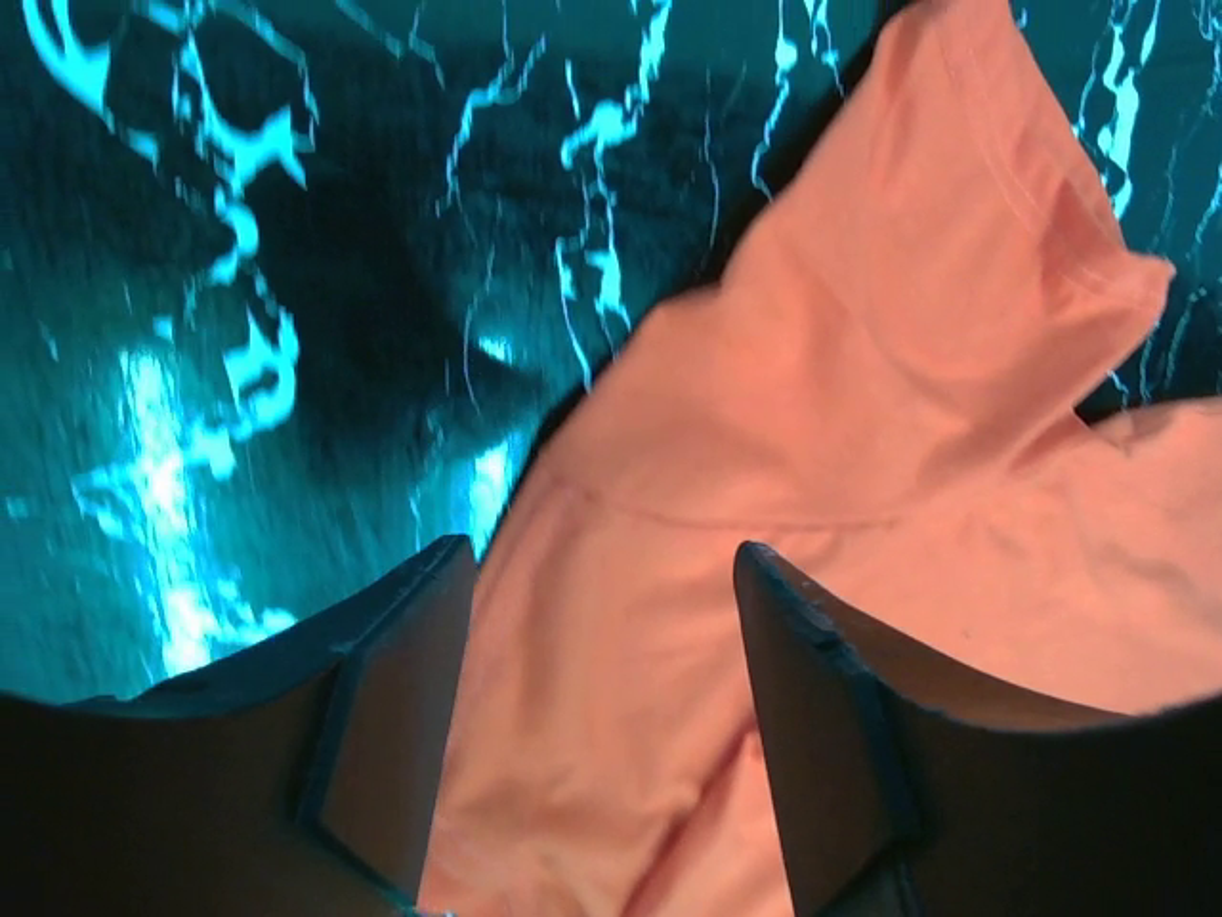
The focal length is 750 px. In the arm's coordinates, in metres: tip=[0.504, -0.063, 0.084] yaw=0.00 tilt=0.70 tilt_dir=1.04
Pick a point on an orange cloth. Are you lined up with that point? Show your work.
Orange cloth: pixel (854, 405)
Going straight down, the gripper lands at: (511, 472)
Gap right in the picture ≈ 0.113 m
Gap up in the picture ≈ 0.013 m
Picture right, in the arm's axes = (cos(yaw), sin(yaw)) = (cos(0.00), sin(0.00)) = (1.000, 0.000)
Picture up, in the arm's axes = (-sin(yaw), cos(yaw)) = (0.000, 1.000)
Move = gap right × picture right + gap up × picture up = 0.113 × (1.000, 0.000) + 0.013 × (0.000, 1.000) = (0.113, 0.013) m
New position = tip + move = (0.504, -0.063) + (0.113, 0.013) = (0.617, -0.050) m
Distance to move = √(0.113² + 0.013²) = 0.114 m
Lined up (within 0.02 m)? 0.114 ≥ 0.02, so no
